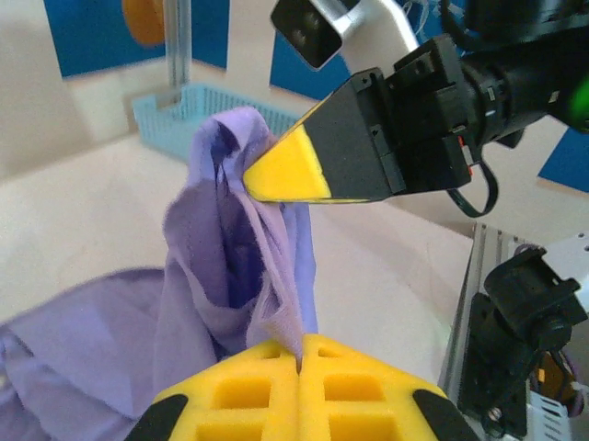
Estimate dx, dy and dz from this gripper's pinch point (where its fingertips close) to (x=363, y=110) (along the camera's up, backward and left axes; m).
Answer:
(0.087, -0.079, -0.031)

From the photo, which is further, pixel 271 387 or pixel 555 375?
pixel 555 375

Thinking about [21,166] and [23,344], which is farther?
[21,166]

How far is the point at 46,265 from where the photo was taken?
461 mm

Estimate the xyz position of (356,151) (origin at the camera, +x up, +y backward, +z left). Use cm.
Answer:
(3.2, -16.9, -2.9)

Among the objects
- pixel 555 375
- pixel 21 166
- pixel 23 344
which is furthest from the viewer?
pixel 21 166

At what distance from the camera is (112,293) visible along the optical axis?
374 millimetres

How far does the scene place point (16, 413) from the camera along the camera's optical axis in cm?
31.1

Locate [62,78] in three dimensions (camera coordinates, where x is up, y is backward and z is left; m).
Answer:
(0.244, -0.618, 0.402)

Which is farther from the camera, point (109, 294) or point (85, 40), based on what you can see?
point (85, 40)

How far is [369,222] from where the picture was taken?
646mm

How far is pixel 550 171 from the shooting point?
23.81 inches

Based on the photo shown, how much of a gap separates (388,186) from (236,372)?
0.127 m

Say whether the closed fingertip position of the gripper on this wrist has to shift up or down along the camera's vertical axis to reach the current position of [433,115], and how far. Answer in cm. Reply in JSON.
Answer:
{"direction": "up", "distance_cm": 8.2}

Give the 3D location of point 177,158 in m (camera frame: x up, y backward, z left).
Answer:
(0.121, -0.713, 0.233)

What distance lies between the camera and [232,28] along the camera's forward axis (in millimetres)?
746

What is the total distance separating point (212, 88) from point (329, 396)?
85.5cm

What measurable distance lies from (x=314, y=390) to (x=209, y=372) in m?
0.022

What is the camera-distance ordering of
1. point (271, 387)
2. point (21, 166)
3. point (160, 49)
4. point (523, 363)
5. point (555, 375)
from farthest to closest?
1. point (160, 49)
2. point (21, 166)
3. point (555, 375)
4. point (523, 363)
5. point (271, 387)

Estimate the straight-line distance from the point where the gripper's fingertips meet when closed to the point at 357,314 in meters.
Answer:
0.402

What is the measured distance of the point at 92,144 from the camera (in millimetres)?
721

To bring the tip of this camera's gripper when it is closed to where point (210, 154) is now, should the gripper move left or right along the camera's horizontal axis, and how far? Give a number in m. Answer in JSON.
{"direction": "left", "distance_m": 0.037}

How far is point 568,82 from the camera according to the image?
214mm

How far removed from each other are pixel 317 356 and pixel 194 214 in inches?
3.51

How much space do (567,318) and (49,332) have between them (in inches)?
19.83

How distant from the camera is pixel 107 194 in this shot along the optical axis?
1.948 ft

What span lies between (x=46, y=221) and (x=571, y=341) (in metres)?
0.771
